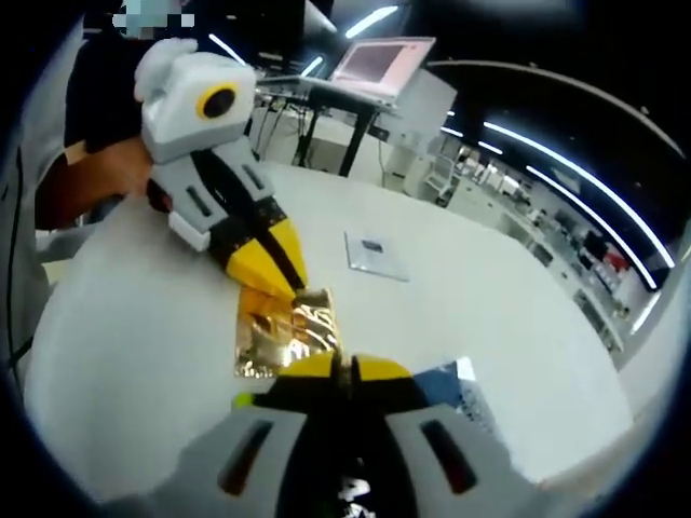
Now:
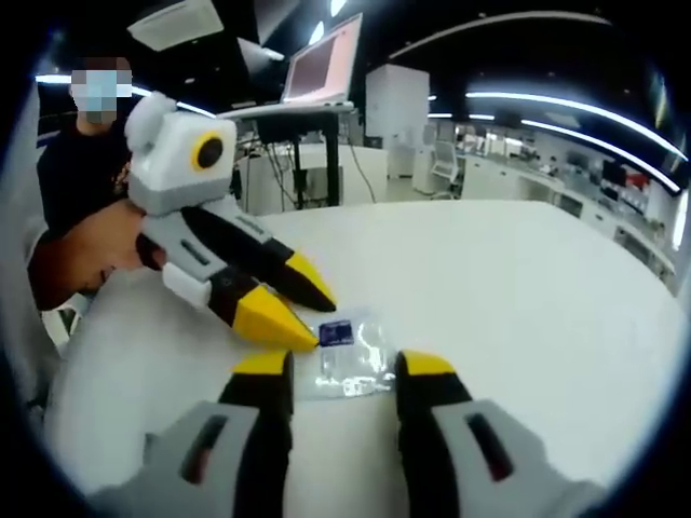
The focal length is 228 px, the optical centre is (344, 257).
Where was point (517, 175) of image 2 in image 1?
[502, 211]
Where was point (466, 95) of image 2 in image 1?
[484, 123]
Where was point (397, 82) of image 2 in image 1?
[425, 89]
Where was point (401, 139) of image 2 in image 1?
[407, 140]
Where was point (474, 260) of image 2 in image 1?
[452, 250]
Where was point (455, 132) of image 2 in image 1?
[459, 151]
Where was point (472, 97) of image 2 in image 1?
[488, 127]
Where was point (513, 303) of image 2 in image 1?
[473, 282]
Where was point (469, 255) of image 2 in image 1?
[449, 246]
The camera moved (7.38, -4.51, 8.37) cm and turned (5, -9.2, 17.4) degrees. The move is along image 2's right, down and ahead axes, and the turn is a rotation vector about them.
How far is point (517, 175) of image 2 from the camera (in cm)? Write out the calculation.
Same point in image 1: (502, 211)
Lens distortion: too large to triangulate
Estimated depth ≈ 170.8 cm
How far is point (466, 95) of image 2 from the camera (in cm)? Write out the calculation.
Same point in image 1: (484, 123)
Lens distortion: too large to triangulate
Estimated depth ≈ 367.6 cm
